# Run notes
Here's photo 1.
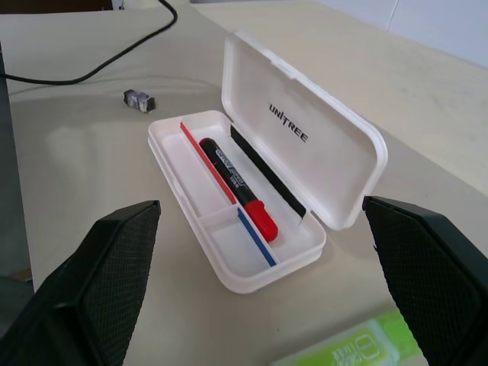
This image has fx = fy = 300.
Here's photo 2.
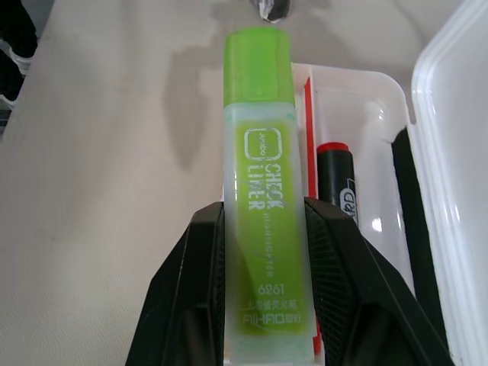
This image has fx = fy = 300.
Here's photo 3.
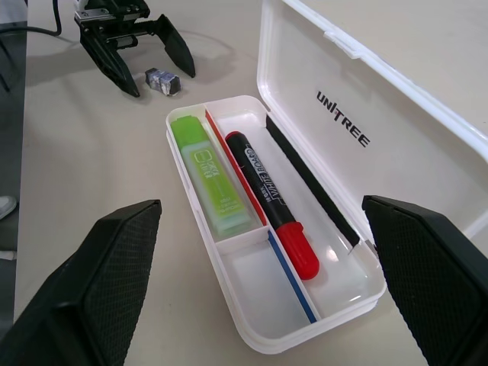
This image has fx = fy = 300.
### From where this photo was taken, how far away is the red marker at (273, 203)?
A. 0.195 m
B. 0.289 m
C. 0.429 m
A. 0.195 m

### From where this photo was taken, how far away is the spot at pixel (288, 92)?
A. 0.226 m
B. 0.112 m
A. 0.226 m

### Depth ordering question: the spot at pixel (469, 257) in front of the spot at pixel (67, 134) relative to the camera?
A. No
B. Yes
B. Yes

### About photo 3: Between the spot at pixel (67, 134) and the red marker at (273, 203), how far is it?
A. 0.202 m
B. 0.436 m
A. 0.202 m

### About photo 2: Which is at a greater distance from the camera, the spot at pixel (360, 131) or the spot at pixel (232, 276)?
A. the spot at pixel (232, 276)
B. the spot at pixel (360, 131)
B. the spot at pixel (360, 131)

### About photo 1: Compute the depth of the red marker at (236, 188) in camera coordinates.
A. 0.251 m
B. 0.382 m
A. 0.251 m

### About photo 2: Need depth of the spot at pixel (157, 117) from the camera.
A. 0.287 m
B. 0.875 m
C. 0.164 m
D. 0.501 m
C. 0.164 m

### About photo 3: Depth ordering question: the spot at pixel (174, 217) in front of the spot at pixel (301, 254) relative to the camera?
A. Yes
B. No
B. No

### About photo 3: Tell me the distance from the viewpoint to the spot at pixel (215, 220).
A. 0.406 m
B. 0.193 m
B. 0.193 m

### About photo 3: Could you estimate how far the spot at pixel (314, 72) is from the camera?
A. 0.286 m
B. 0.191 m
B. 0.191 m

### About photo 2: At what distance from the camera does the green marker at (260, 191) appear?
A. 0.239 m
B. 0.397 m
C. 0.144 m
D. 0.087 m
D. 0.087 m

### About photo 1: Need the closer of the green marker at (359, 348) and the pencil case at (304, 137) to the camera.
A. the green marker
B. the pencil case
A. the green marker

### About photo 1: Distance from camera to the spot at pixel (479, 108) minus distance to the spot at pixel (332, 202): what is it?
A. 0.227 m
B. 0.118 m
A. 0.227 m

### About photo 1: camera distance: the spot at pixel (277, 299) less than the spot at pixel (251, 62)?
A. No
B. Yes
B. Yes

